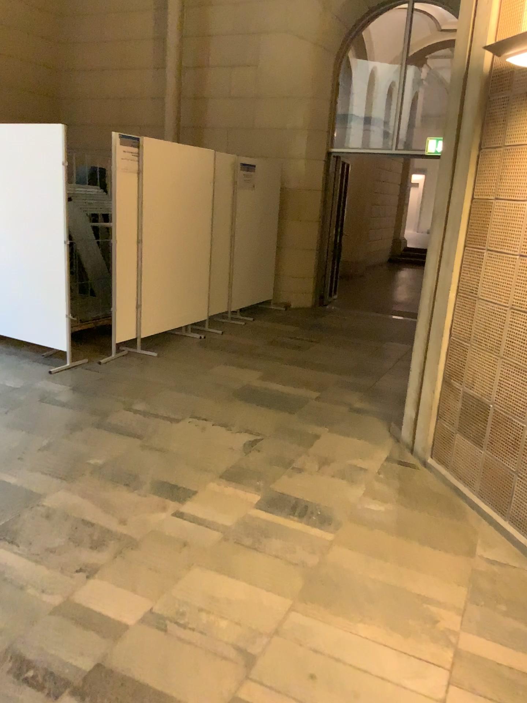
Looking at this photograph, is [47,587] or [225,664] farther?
[47,587]

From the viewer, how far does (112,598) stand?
2.19 metres

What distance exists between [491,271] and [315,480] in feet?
4.75

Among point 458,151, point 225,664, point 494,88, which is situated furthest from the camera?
point 458,151

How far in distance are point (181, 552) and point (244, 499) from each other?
54 cm

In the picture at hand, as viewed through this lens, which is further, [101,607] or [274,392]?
[274,392]

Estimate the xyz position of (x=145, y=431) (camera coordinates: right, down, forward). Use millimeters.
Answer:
(-745, 556, 3719)

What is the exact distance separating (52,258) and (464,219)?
307 cm

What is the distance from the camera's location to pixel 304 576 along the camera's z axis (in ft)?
7.93

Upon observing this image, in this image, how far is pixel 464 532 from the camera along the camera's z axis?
2826 mm

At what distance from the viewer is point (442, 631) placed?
2162 millimetres

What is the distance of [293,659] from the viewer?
199cm

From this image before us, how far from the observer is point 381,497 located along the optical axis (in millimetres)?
3115

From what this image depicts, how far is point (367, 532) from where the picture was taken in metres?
2.77

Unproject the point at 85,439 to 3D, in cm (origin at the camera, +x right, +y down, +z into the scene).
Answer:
(-108, 58, 354)

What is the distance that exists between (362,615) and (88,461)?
1751 mm

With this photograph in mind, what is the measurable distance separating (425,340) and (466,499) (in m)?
0.96

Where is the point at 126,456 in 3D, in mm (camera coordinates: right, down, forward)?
(-784, 645, 3361)

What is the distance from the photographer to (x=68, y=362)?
16.1 feet

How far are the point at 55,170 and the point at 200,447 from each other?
255 cm

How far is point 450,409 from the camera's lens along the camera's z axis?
3346 mm

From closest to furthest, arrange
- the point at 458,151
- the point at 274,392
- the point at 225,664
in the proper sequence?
1. the point at 225,664
2. the point at 458,151
3. the point at 274,392

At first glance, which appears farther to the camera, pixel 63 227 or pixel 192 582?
pixel 63 227
